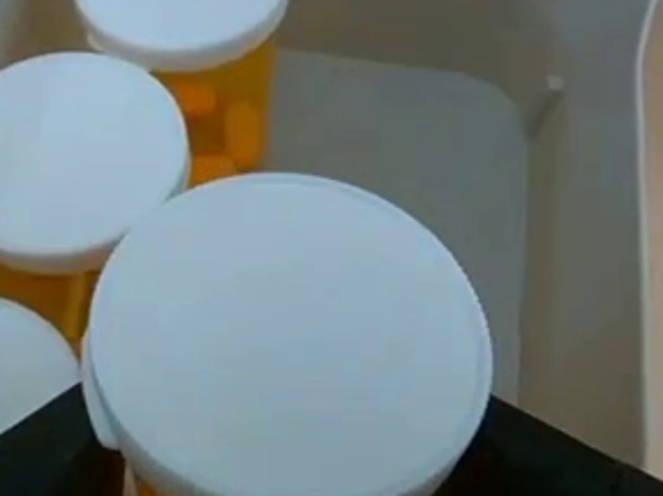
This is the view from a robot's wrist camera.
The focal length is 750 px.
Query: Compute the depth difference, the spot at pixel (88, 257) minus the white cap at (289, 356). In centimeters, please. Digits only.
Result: 3.8
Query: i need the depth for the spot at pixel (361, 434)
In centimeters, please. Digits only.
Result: 7.2
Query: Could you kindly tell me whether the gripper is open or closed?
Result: It looks open.
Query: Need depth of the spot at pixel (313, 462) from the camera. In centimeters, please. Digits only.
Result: 7.0
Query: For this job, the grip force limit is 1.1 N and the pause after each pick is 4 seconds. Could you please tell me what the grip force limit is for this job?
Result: The grip force limit is 1.1 N.
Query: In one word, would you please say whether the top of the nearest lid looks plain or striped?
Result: Plain
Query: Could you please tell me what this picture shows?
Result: It shows several orange pill bottles with white lids in a pale, grey-looking bin, seen up close with dark gripper parts at the bottom edge.
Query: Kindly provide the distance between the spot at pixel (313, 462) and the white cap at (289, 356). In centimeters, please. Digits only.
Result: 1.1
